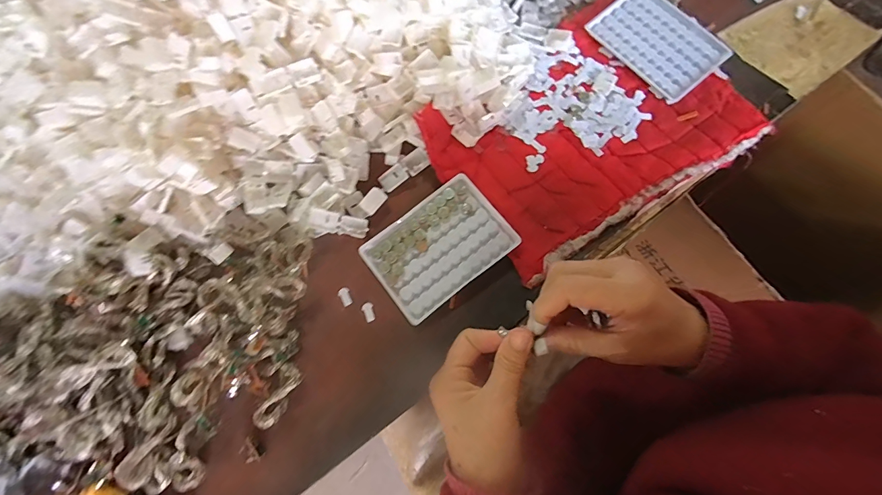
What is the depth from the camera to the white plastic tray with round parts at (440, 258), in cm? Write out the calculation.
Edges: (384, 289), (492, 205)
Physical size across the line of sight ≈ 13.2 cm
Size in pixels = √((492 - 384)² + (289 - 205)²) = 137 px
Focal length ≈ 400 px
Distance = focal length · physical size / size in pixels = 400 · 13.2 / 137 = 38.5 cm
